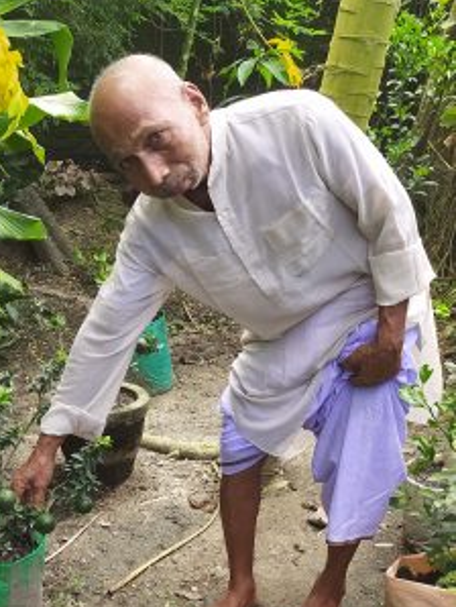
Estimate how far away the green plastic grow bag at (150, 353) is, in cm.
409.8
